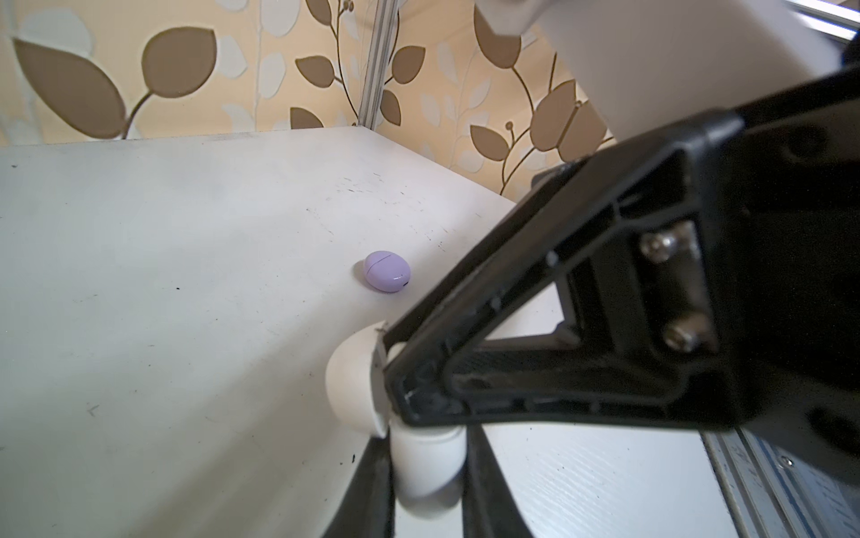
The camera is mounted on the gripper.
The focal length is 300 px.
Operator: is the shut lavender oval plastic case over 70 mm wide
True or false?
Robot: false
Operator: What's the camera's distance to the shut lavender oval plastic case? A rough figure will do.
Robot: 298 mm
